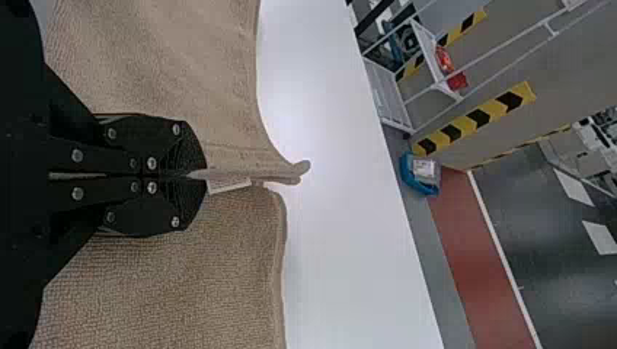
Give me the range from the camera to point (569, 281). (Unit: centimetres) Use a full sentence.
The z-distance from the camera to point (569, 281) is 342 cm.
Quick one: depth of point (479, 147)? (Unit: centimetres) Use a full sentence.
Point (479, 147) sits 233 cm from the camera.
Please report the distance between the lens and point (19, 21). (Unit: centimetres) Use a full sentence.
The camera's distance to point (19, 21) comes out to 10 cm.
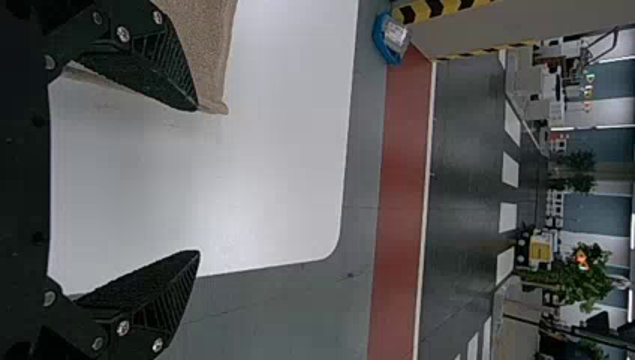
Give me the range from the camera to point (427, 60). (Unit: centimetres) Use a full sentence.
The z-distance from the camera to point (427, 60) is 289 cm.
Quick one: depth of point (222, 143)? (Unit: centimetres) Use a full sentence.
Point (222, 143) sits 32 cm from the camera.
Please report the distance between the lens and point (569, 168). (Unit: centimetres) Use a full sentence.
The camera's distance to point (569, 168) comes out to 1198 cm.
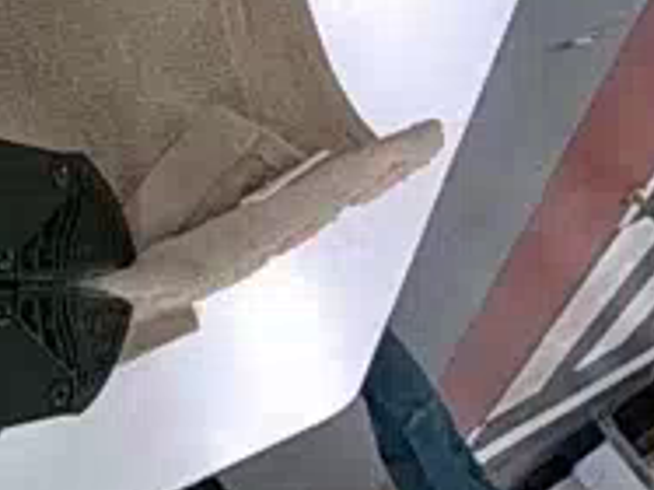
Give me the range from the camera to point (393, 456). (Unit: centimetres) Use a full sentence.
The z-distance from the camera to point (393, 456) is 246 cm.
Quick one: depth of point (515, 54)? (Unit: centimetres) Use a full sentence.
Point (515, 54) sits 203 cm from the camera.
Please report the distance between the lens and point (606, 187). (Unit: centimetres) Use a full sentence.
The camera's distance to point (606, 187) comes out to 319 cm.
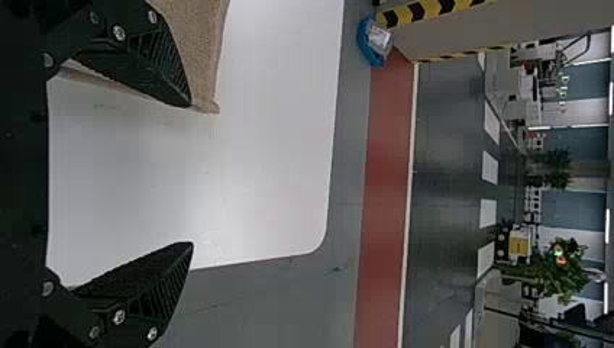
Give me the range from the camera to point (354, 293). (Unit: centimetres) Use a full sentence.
The z-distance from the camera to point (354, 293) is 220 cm.
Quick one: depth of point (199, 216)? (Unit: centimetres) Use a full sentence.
Point (199, 216) sits 31 cm from the camera.
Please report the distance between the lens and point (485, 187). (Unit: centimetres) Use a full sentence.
The camera's distance to point (485, 187) comes out to 632 cm.
